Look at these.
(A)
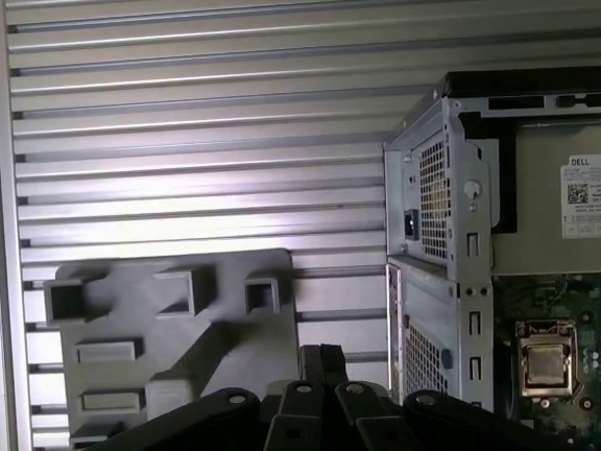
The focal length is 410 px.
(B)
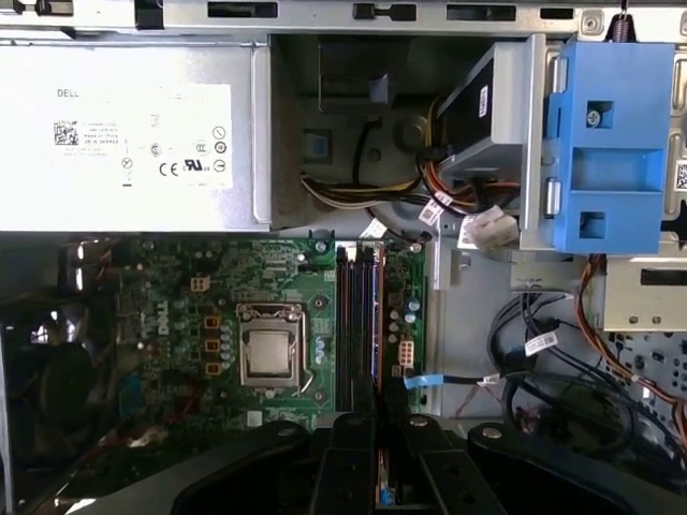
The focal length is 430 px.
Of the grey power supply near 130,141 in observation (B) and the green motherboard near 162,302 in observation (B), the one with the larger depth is the green motherboard.
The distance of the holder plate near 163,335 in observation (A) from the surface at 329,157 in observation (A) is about twenty-two centimetres.
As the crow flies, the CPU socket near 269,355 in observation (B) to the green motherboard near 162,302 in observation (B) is nine centimetres.
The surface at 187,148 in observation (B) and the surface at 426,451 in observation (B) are fifteen centimetres apart.
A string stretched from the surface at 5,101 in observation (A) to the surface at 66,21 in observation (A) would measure nine centimetres.
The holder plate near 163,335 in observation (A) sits thirty-seven centimetres from the camera.
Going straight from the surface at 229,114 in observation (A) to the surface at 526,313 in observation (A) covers thirty-one centimetres.
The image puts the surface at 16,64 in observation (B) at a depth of seventeen centimetres.
